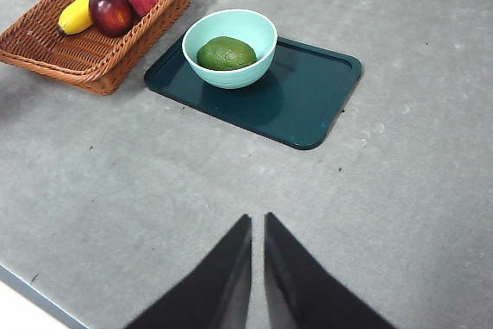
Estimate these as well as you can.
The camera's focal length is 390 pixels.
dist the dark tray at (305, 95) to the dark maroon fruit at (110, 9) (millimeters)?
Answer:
306 mm.
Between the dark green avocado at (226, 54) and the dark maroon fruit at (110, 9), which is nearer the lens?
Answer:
The dark green avocado.
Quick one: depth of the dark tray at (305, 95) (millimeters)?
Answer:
495 mm.
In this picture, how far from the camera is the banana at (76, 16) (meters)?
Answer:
0.577 m.
